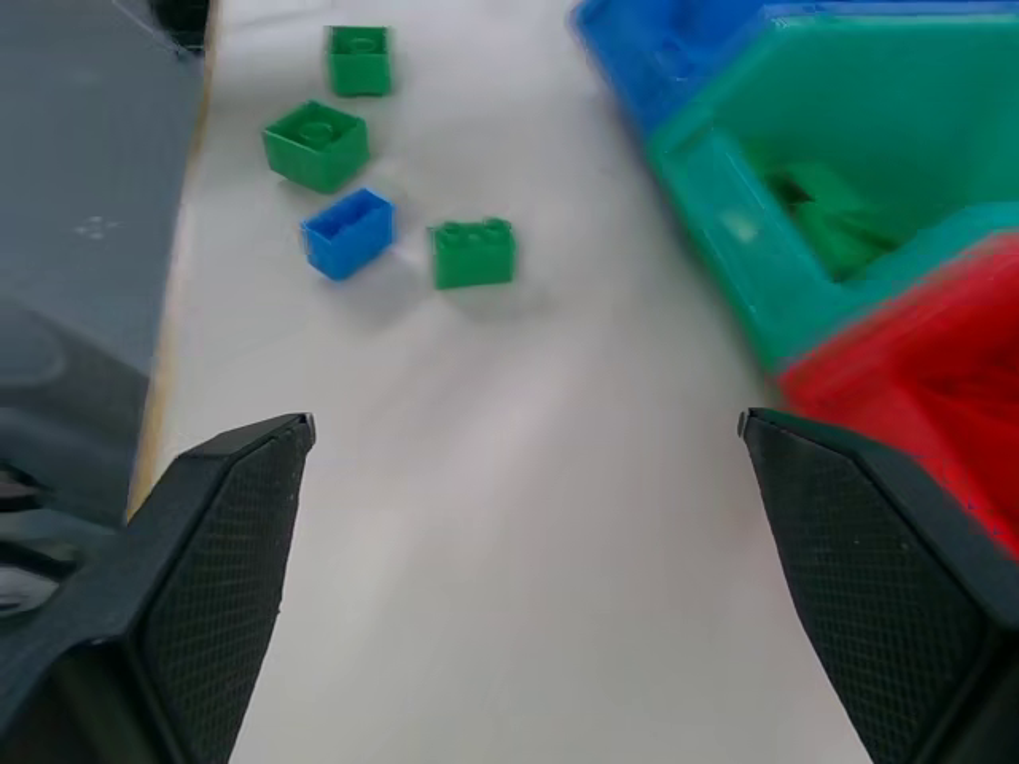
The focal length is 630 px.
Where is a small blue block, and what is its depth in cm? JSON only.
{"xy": [352, 231], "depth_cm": 23.4}
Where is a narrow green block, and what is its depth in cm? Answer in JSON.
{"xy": [475, 253], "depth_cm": 24.0}
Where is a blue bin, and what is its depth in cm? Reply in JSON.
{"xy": [656, 48], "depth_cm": 28.4}
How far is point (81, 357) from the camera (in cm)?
38.8
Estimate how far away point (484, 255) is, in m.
0.24
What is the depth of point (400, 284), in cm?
24.9
